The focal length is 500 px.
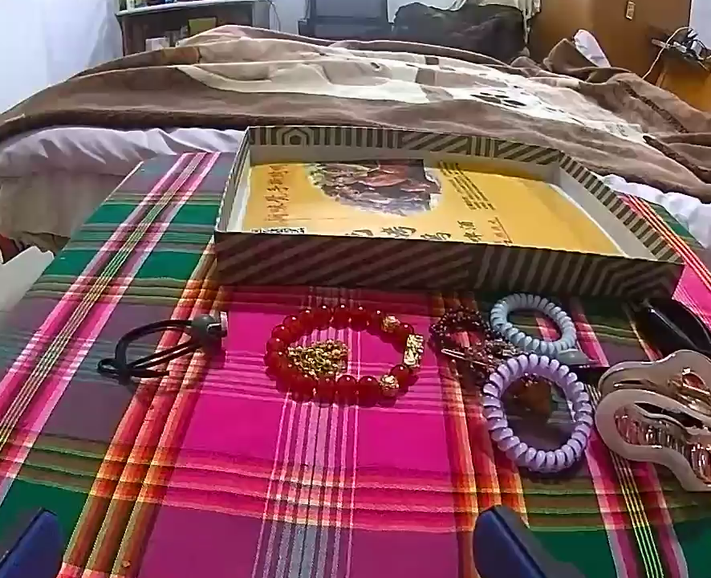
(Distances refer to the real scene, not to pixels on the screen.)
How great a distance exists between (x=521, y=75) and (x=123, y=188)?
1.901m

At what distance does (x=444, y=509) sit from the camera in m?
0.172

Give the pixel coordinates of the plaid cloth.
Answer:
(277, 527)

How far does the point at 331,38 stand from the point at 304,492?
2.695 metres

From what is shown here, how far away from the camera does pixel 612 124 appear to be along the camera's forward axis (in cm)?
120.4

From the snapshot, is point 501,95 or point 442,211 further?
point 501,95

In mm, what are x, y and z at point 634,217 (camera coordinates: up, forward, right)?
(67, 368, 237)

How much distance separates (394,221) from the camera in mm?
360

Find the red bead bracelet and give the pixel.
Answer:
(341, 350)

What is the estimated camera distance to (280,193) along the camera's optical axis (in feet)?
1.288

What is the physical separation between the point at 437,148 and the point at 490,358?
30.2 cm

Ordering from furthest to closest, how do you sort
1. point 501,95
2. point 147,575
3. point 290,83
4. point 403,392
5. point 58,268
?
point 501,95
point 290,83
point 58,268
point 403,392
point 147,575

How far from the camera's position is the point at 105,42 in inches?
79.11

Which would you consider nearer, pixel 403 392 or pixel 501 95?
pixel 403 392

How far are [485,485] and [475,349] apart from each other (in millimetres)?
69

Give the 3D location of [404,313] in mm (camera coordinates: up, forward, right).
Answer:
(-13, 276, 27)

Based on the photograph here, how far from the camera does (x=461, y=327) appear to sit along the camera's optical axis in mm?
269

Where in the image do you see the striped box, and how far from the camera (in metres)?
(437, 270), 0.288 metres

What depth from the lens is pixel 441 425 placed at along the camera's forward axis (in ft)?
0.685

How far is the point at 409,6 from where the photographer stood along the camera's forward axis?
7.393 ft
